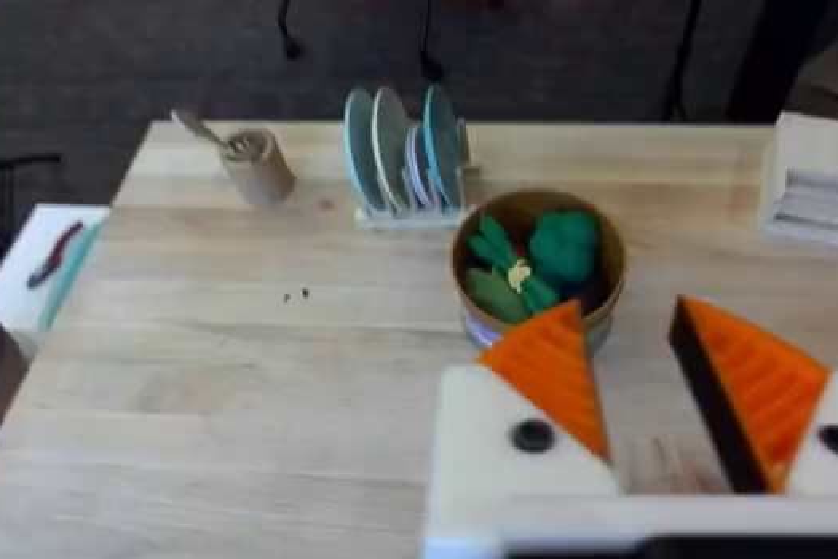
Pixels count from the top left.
Prompt: Of the small wooden cup and the rounder green ball-shaped toy, which sits deeper in the scene?
Response: The small wooden cup is further away.

Prompt: Quick check: width of the small wooden cup? Roughly is fine.
Response: It's about 2 inches across.

Prompt: Depth of the vegetable from the viewer? Roughly is fine.
Response: Depth: 19 inches.

